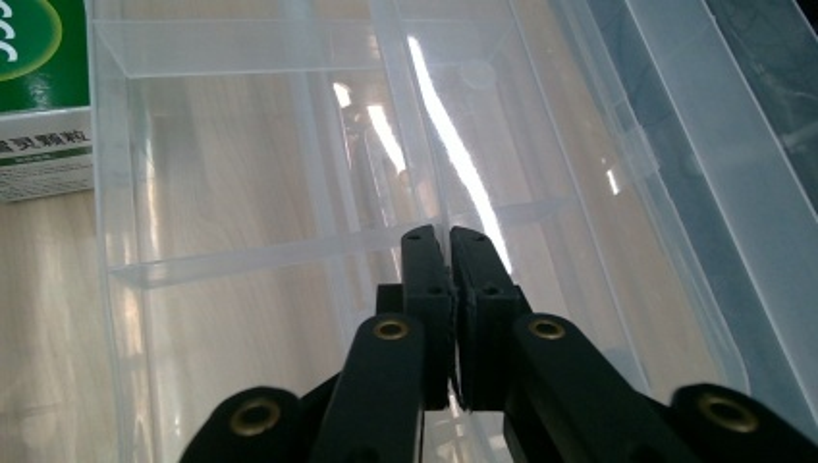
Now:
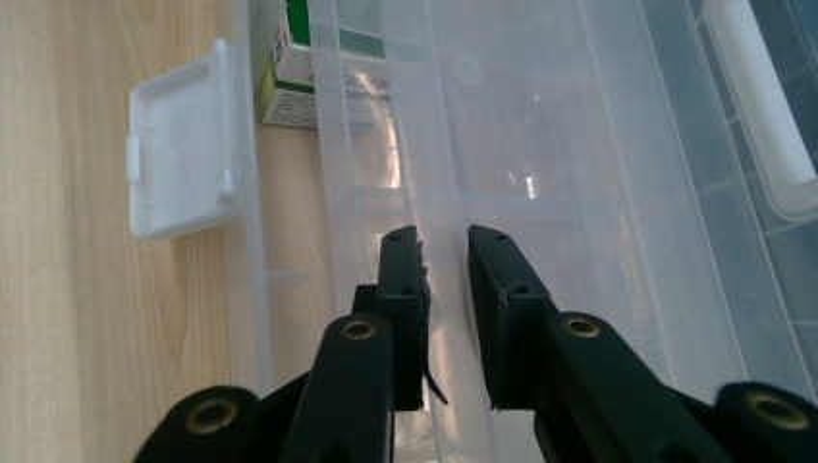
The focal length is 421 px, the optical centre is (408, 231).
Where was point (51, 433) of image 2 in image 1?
out of view
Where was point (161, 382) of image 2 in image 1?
out of view
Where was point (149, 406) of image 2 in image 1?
out of view
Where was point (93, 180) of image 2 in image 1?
out of view
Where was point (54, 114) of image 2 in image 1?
out of view
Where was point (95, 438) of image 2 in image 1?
out of view
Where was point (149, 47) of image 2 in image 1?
out of view
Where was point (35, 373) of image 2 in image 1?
out of view
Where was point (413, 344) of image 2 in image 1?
on the gripper
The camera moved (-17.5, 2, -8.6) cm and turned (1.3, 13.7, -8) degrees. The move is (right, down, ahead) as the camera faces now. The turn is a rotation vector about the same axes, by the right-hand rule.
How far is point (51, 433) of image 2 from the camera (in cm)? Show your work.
Match in image 1: out of view, so can't triangulate
Depth ≈ 17.7 cm
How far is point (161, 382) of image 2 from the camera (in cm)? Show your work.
Match in image 1: out of view, so can't triangulate
Depth ≈ 20.0 cm
